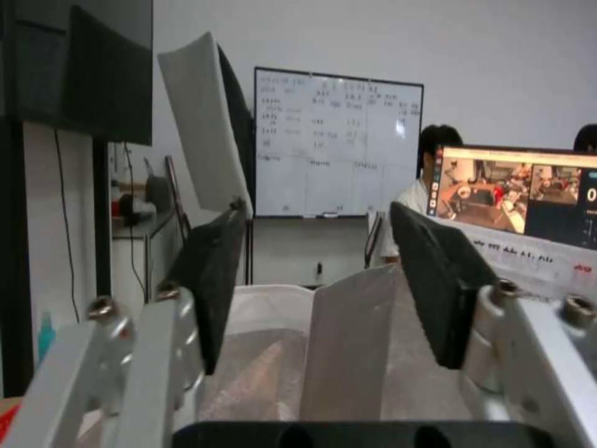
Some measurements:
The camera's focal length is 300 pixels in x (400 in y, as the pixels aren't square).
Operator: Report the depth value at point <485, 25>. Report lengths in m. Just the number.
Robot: 3.1
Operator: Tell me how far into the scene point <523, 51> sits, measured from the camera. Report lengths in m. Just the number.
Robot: 3.2
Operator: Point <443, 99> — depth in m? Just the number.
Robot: 3.1
